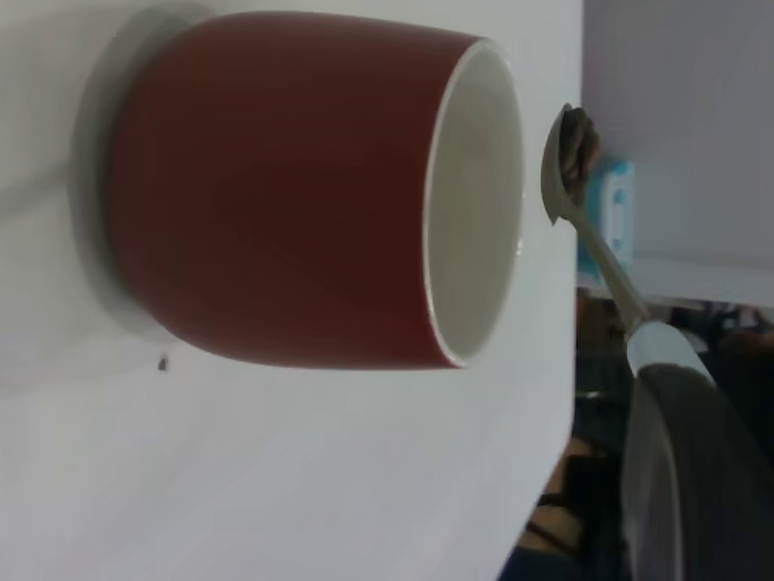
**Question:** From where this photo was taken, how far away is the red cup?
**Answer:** Approximately 20.4 cm

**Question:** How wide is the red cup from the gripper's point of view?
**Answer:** Approximately 11.2 cm

